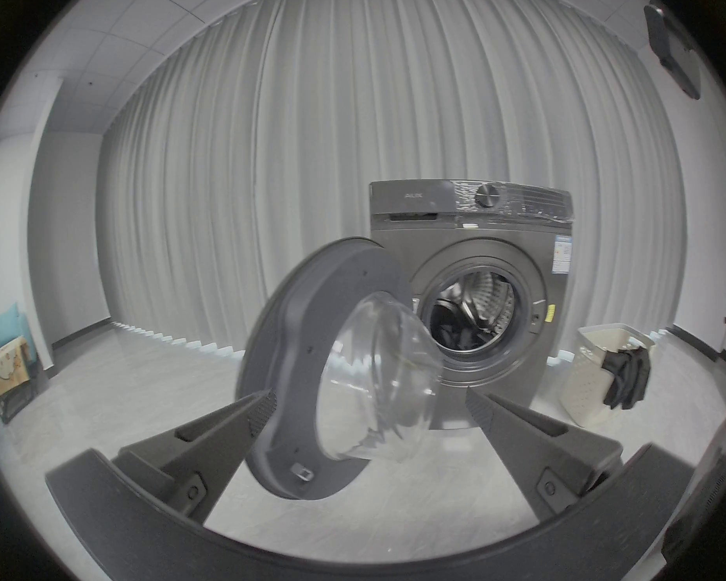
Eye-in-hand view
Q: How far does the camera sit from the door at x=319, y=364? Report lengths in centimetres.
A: around 21.4 centimetres
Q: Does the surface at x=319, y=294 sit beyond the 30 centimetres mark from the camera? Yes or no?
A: no
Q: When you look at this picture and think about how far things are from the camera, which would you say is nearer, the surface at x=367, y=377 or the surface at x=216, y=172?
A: the surface at x=367, y=377
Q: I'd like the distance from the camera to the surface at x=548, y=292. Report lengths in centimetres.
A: around 46.4 centimetres
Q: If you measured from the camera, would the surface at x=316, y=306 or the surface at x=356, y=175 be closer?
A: the surface at x=316, y=306
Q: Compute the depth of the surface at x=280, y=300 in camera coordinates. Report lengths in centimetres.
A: around 19.5 centimetres
